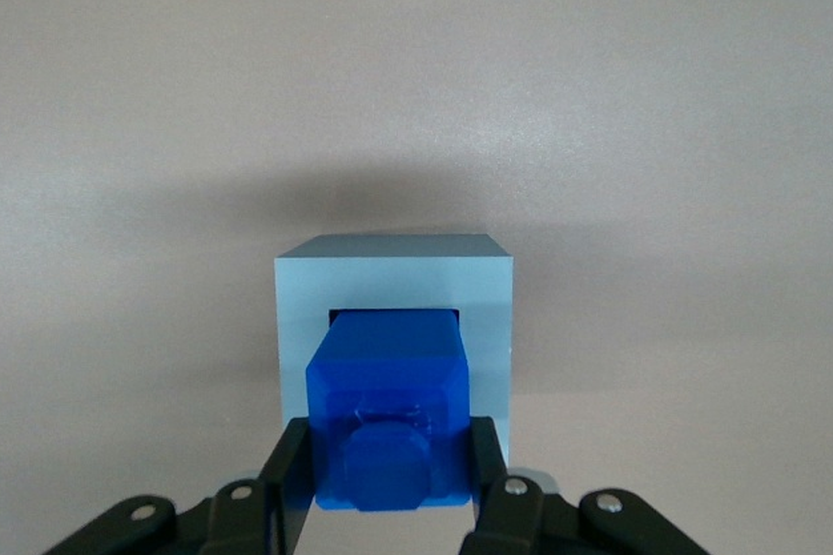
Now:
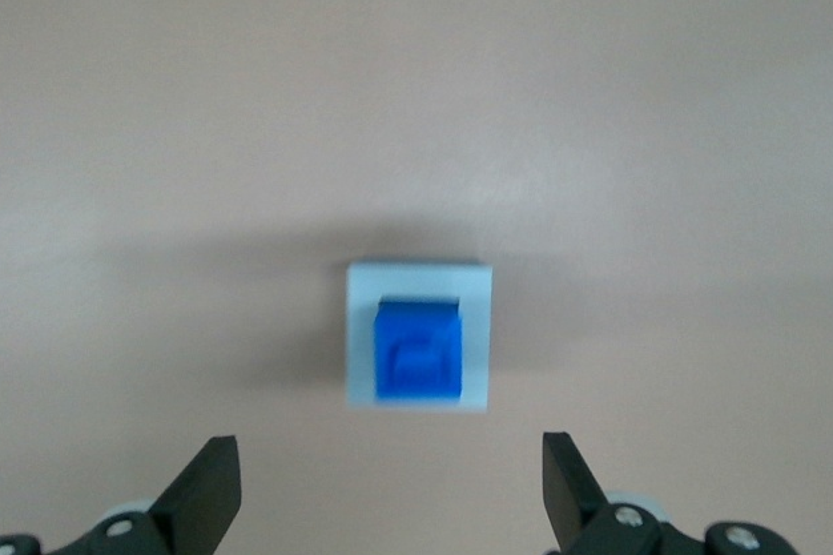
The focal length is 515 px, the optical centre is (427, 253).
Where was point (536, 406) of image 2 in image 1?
[576, 440]
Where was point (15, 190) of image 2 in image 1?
out of view
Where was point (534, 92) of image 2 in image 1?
out of view
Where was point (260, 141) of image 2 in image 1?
[153, 64]
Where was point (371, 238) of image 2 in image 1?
[329, 207]
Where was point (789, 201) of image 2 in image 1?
out of view
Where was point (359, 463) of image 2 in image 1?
[328, 523]
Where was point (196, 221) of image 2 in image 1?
[69, 189]
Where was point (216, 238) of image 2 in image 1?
[100, 214]
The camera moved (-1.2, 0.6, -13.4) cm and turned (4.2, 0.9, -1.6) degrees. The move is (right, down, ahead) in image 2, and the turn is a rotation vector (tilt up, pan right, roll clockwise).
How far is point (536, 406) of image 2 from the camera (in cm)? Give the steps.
In image 1: (576, 440)
Lens distortion: small
With the camera's turn undone = (576, 440) rotated by (-4.2, -0.9, 1.6) degrees = (566, 487)
Shift in y = 487 - 406 = 81 px
Pixels from centre = 487 - 253 = 234 px
Depth = (focal length * move down - pixels from centre * move ahead) / shift = (515 * 0.6 - 234 * (-13.4)) / 81 = (309 - (-3135.6)) / 81 = 3444.6 / 81 = 42.5 cm
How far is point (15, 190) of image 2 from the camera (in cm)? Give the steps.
In image 1: out of view, so can't triangulate
Estimated depth: about 39.9 cm
